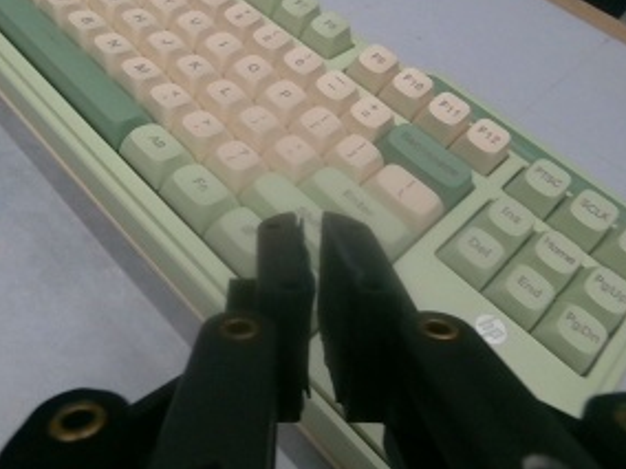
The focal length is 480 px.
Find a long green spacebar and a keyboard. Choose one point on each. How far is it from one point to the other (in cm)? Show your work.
Long green spacebar: at (104, 102), depth ≈ 17.3 cm
Keyboard: at (201, 91), depth ≈ 18.6 cm
Offset in the image plane ≈ 3.4 cm
Depth offset = 18.6 - 17.3 = 1.3 cm
Distance = √(offset in the image plane² + depth offset²) = √(3.4² + 1.3²) = 3.6 cm
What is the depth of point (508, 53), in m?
0.308
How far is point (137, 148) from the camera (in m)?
0.163
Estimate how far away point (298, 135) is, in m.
0.184
